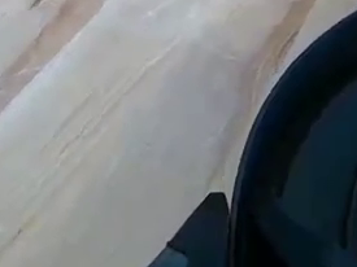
Query: Find the distance between the surface at column 70, row 180 and the camera. [cm]
Result: 14.5 centimetres.
Query: Which sits in front relative to the camera, the surface at column 339, row 174 or the surface at column 44, row 75?
Result: The surface at column 339, row 174.
Query: Depth reading at the surface at column 235, row 25, in cm?
Result: 17.6 centimetres.
Query: Which one's nearer, the surface at column 218, row 0 or the surface at column 304, row 246?
Result: The surface at column 304, row 246.
Query: Find the real distance, not the image one, between the surface at column 235, row 25 and the surface at column 218, row 0. [cm]
Result: 1.7 centimetres.
